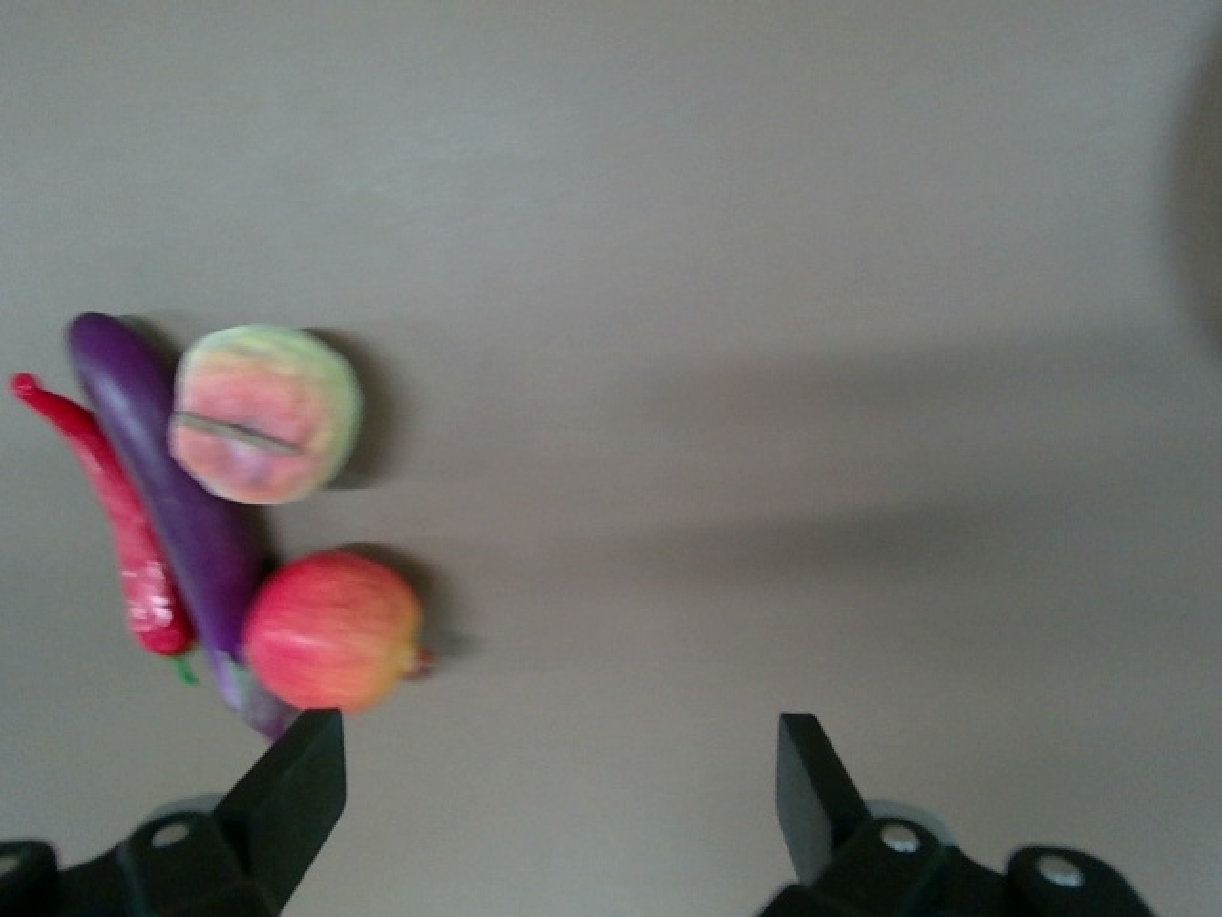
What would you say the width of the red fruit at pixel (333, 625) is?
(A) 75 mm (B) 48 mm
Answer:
(A) 75 mm
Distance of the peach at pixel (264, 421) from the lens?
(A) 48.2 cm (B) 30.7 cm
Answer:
(B) 30.7 cm
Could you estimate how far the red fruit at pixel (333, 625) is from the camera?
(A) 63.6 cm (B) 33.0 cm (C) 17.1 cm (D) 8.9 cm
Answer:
(B) 33.0 cm
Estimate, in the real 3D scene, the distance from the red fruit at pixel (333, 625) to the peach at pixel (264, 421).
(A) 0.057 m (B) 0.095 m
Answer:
(B) 0.095 m
